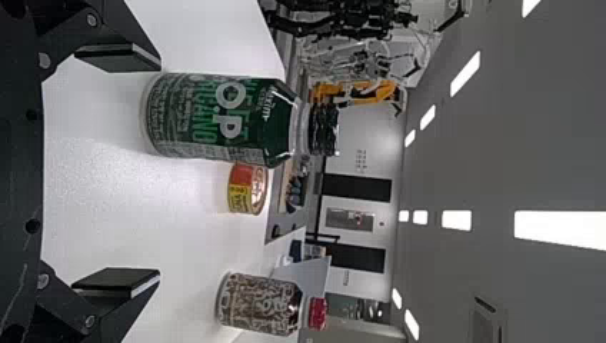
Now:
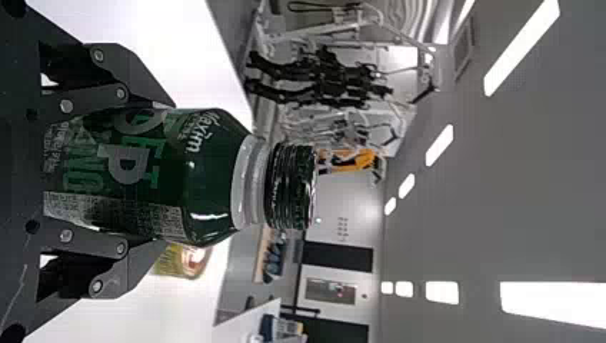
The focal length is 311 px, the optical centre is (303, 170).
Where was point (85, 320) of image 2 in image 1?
[199, 242]
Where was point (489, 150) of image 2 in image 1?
[518, 79]
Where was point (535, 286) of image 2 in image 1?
[547, 214]
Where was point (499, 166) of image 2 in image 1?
[526, 96]
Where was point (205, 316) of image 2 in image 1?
[260, 237]
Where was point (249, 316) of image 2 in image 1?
[282, 240]
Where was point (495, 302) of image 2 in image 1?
[507, 228]
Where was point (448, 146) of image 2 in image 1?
[472, 75]
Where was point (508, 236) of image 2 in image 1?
[527, 167]
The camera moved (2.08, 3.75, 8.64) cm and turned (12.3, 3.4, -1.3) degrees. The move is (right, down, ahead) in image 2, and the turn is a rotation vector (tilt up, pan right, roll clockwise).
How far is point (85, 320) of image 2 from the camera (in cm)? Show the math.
Same point in image 1: (199, 242)
Lens distortion: small
Without the rotation = (199, 242) rotated by (-12.3, -3.4, 1.3) degrees = (166, 317)
Parallax in x = 166 − 85 = 81 px
Pixels from centre = 166 − 303 = -137 px
Depth = (focal length × move right − pixels from centre × move ahead) / parallax = (311 × 2.08 − (-137) × 8.64) / 81 = (646.88 − (-1183.68)) / 81 = 1830.56 / 81 = 22.6 cm
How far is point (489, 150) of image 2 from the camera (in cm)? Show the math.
Same point in image 1: (518, 79)
Lens distortion: small
Without the rotation = (518, 79) rotated by (-12.3, -3.4, 1.3) degrees = (486, 155)
Parallax in y = 155 − 150 = 5 px, too small to triangulate
Depth by eye ≈ 384.0 cm
